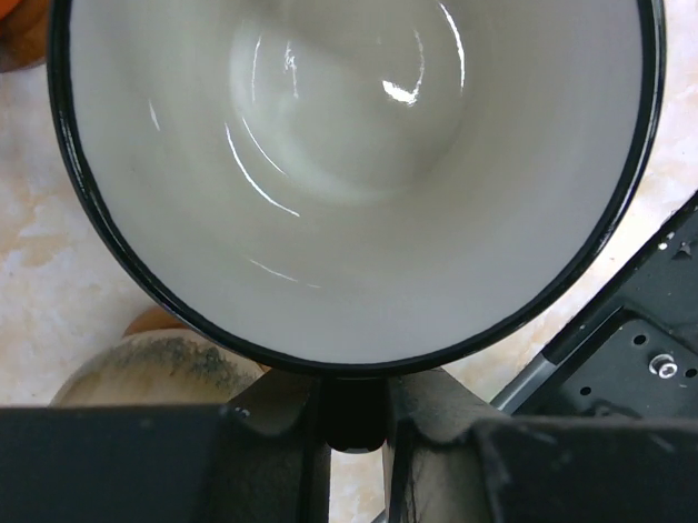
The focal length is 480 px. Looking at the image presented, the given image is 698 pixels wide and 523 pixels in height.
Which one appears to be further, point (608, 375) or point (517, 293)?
point (608, 375)

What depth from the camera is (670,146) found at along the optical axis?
0.701ft

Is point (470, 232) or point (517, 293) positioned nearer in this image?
point (517, 293)

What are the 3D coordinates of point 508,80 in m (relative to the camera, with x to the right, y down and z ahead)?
(0.037, -0.042, 0.111)

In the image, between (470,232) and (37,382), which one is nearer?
(470,232)

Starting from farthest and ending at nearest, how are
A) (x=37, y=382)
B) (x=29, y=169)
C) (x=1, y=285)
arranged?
(x=37, y=382) > (x=1, y=285) > (x=29, y=169)

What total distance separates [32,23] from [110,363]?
135 millimetres

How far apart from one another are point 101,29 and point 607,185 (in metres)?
0.092

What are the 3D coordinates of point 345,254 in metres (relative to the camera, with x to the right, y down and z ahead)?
(-0.001, -0.002, 0.122)

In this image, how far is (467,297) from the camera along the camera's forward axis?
9.7 cm

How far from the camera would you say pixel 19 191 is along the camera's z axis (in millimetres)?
224

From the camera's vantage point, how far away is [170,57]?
4.13 inches

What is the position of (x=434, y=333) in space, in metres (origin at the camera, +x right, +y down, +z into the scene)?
(0.017, 0.014, 0.094)

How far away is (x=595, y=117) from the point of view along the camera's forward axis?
0.085 m

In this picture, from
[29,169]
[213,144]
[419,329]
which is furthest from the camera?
[29,169]

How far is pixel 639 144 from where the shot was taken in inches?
2.99

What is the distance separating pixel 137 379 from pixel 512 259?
0.155 metres

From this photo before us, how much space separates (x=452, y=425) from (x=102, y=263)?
0.222 meters

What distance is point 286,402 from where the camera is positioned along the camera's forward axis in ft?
0.261

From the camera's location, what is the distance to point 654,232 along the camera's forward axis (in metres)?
0.231

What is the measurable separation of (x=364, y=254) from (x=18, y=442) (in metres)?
0.093

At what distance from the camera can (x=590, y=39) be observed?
0.085 metres
